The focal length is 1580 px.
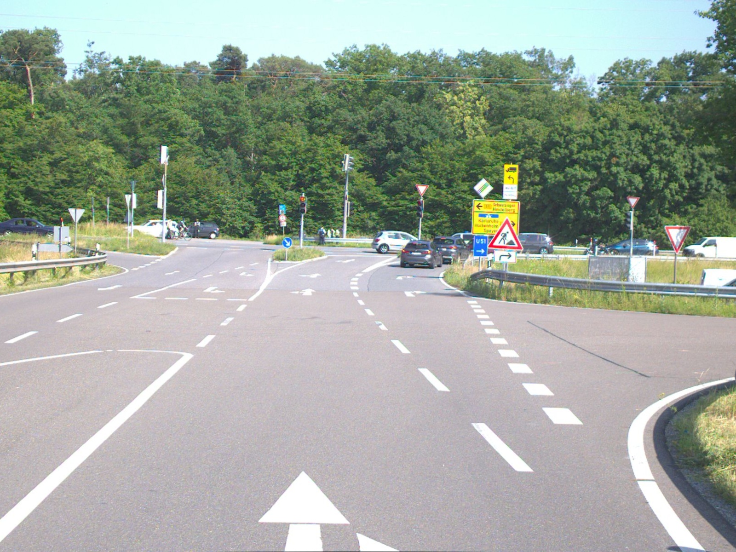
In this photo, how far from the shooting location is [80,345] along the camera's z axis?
23.0m

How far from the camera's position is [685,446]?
508 inches

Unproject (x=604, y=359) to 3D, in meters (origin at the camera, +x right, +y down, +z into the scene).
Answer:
(3.42, 1.21, 22.86)

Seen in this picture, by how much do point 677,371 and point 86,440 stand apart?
35.8 feet

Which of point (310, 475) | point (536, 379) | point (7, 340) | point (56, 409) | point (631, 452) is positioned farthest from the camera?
point (7, 340)

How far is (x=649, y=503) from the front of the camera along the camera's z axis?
9.62 metres

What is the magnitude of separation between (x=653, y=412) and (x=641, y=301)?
2663 cm

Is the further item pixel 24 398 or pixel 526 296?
pixel 526 296

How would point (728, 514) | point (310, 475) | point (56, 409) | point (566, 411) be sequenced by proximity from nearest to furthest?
point (728, 514)
point (310, 475)
point (56, 409)
point (566, 411)

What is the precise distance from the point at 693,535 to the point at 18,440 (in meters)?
5.54

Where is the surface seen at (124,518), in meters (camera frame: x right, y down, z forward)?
(-1.36, 1.34, 8.79)

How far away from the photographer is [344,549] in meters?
7.99

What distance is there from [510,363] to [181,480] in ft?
38.4

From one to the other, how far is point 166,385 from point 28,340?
24.8 feet

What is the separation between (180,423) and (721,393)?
7.24 meters

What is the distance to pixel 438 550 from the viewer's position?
8.01m

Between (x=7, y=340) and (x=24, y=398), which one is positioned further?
(x=7, y=340)

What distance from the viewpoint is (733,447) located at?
1245 cm

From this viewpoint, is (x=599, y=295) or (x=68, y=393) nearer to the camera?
(x=68, y=393)

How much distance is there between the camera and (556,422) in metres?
14.2

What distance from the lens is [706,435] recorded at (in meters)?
13.3

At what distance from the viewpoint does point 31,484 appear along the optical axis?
32.7 ft

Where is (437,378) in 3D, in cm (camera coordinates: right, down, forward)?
(83, 121, 1886)
